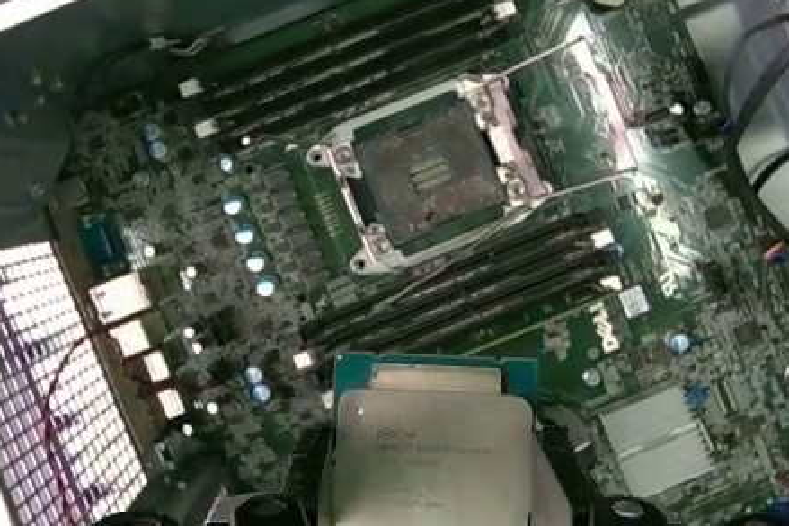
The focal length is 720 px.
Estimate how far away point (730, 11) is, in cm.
35.9
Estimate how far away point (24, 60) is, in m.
0.24
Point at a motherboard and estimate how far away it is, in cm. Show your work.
Location: (462, 162)
Endpoints: (144, 390), (732, 191)
Size in pixels = √((732 - 144)² + (390 - 191)²) = 621 px
Real size ≈ 29.4 cm
Depth = focal length × real size / size in pixels = 720 × 29.4 / 621 = 34.1 cm
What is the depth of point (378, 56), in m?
0.34
